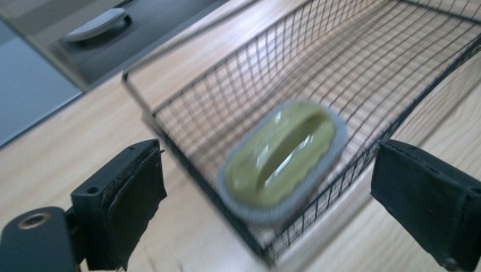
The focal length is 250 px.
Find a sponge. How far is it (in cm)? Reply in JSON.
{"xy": [281, 160], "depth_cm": 20.8}
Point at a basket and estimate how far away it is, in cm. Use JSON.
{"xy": [357, 56], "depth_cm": 29.7}
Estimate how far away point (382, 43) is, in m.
0.301
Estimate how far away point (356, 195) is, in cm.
21.4
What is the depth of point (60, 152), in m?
0.317
